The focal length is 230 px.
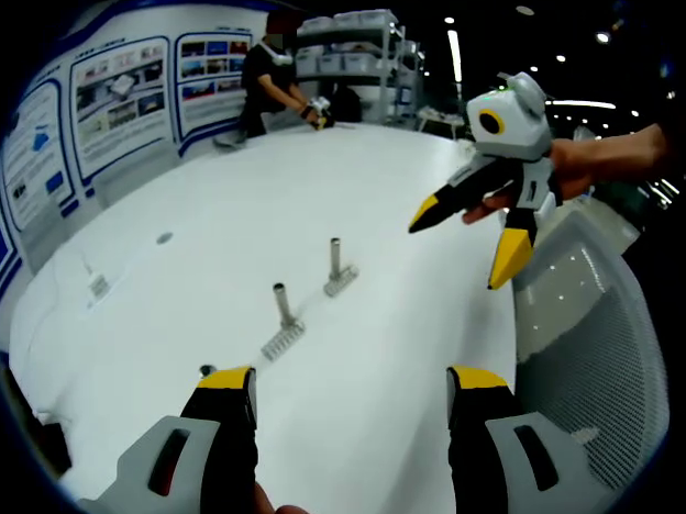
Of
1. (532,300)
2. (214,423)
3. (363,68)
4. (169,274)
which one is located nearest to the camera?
(214,423)

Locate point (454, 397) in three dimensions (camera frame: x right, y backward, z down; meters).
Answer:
(0.046, -0.075, 0.058)

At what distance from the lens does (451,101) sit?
4764 mm

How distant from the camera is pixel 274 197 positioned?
0.484m

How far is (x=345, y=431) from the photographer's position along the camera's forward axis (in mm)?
156

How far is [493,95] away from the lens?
5.47 inches

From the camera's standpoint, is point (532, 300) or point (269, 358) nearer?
point (269, 358)

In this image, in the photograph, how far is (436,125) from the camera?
4582 millimetres

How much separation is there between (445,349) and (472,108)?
245 millimetres

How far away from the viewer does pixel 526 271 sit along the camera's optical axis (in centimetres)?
29.1

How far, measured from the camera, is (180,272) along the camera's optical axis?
0.962ft

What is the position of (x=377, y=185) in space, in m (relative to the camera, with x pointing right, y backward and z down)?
(0.084, -0.551, -0.177)

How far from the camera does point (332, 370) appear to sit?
0.203 metres

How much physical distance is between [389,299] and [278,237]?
201mm

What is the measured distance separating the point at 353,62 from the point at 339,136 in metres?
1.600

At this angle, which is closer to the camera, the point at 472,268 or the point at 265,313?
the point at 265,313

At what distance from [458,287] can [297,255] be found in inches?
9.13

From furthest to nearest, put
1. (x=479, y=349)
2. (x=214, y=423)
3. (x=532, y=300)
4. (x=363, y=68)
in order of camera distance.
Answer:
(x=363, y=68) → (x=532, y=300) → (x=479, y=349) → (x=214, y=423)

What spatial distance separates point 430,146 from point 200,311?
3.866 feet

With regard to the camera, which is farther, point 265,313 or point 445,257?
point 445,257

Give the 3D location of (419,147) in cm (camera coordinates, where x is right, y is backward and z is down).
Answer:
(35.7, -97.5, -51.7)

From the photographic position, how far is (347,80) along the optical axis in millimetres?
2100

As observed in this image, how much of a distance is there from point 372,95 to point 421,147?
5.095 ft
